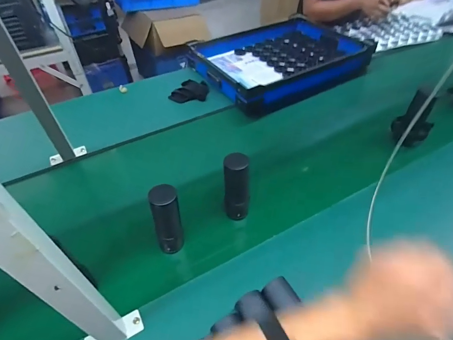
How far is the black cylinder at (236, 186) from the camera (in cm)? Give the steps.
Endpoints: (236, 152), (237, 220)
Actual size: about 15.4 cm
Apparent size = sqrt((237 - 236)^2 + (220 - 152)^2) = 68 px
Focal length: about 290 px
Depth = focal length * actual size / apparent size = 290 * 15.4 / 68 = 65.7 cm
